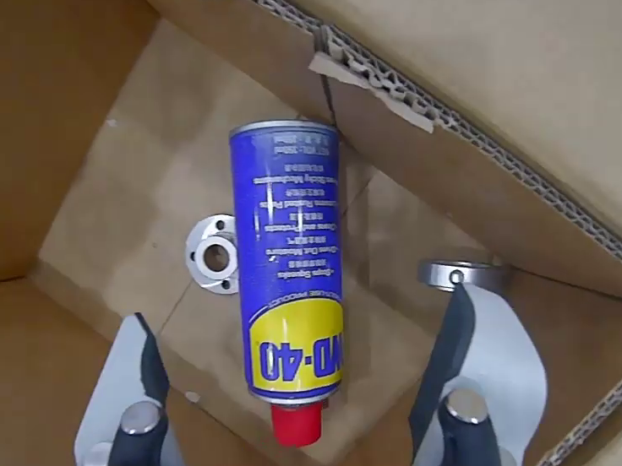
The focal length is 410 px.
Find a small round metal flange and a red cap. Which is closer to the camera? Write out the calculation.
Small round metal flange: pixel (213, 257), depth ~ 29.4 cm
Red cap: pixel (297, 425), depth ~ 25.7 cm
Depths: 25.7 < 29.4
Closer: red cap
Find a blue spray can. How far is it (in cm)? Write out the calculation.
Location: (291, 273)
Endpoints: (283, 120), (302, 448)
Size in the image = sqrt((302 - 283)**2 + (448 - 120)**2) = 329 px
Physical size ~ 19.7 cm
Distance = focal length * physical size / size in the image = 410 * 19.7 / 329 = 24.6 cm
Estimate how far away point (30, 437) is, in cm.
21.4
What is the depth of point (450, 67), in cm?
11.1
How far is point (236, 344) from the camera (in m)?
0.31
